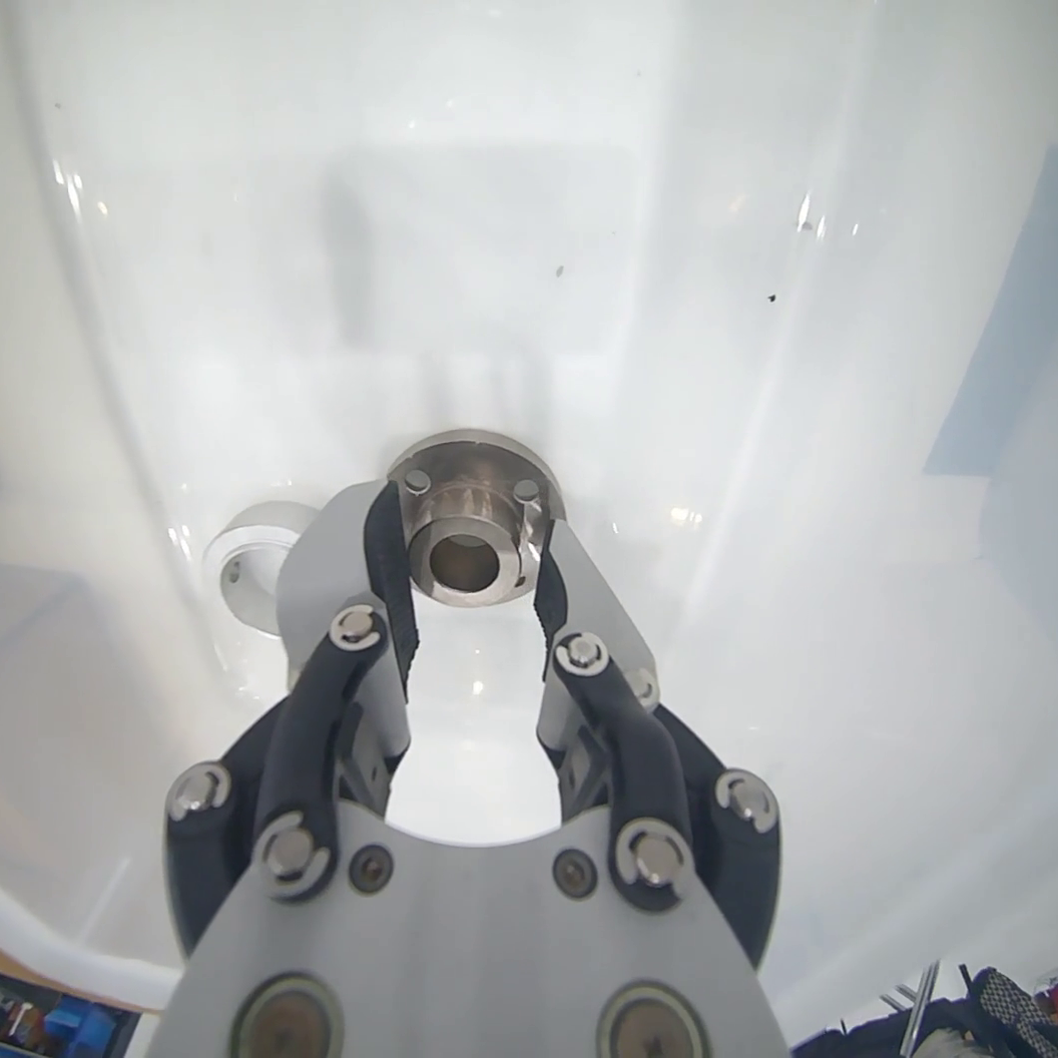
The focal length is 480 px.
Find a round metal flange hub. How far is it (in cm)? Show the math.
Position in the image: (480, 497)
Endpoints: (461, 431), (502, 601)
Size in the image = √((502 − 461)² + (601 − 431)²) = 175 px
Physical size ≈ 4.8 cm
Distance = focal length × physical size ÷ size in the image = 480 × 4.8 ÷ 175 = 13.2 cm
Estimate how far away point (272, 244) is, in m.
0.109
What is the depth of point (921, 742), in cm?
18.9
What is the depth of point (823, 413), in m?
0.119
